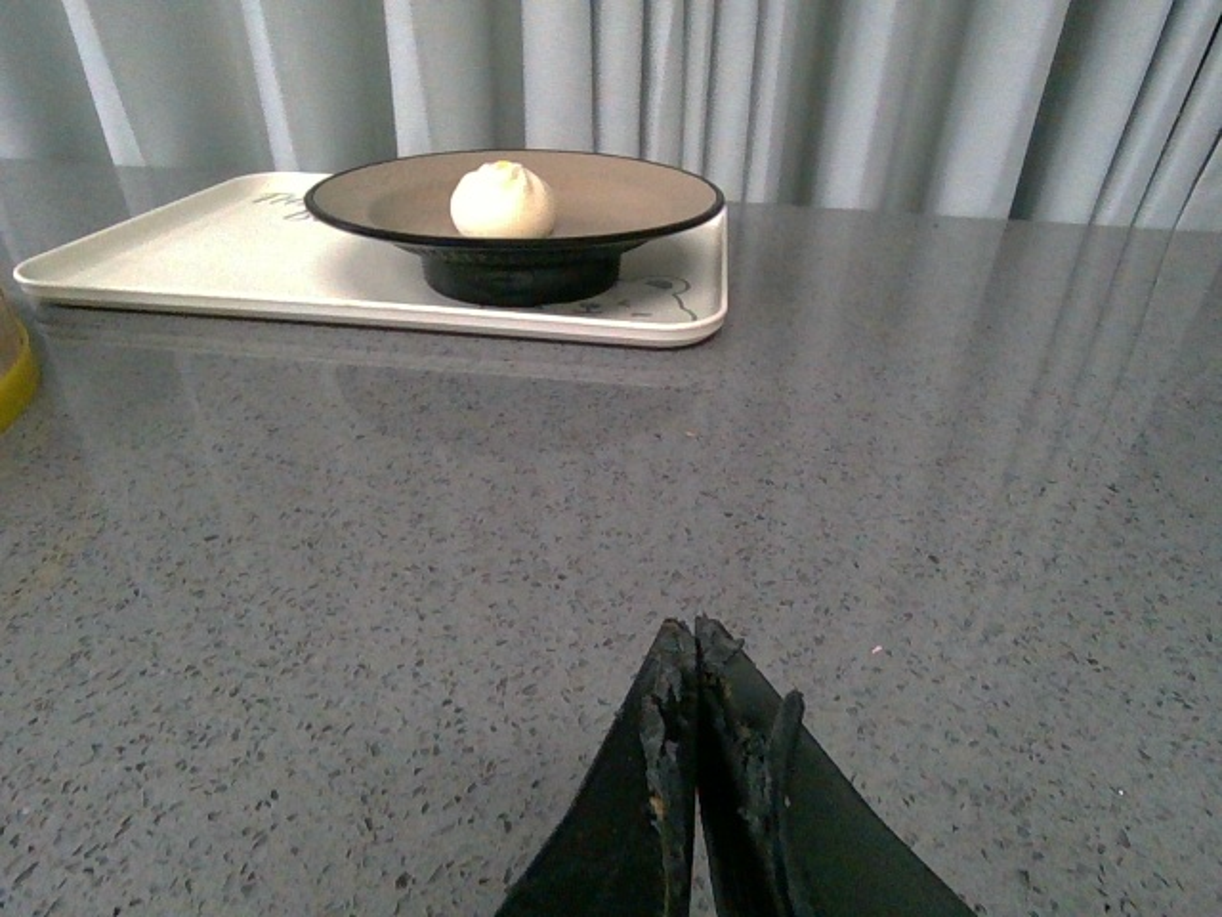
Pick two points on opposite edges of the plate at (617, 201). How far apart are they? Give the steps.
Actual size ≈ 16.7 cm
Edge pixels: (338, 228), (690, 228)
Apparent size = 690 - 338 = 352 px
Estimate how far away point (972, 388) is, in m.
0.35
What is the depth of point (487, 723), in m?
0.18
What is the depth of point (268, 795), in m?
0.16
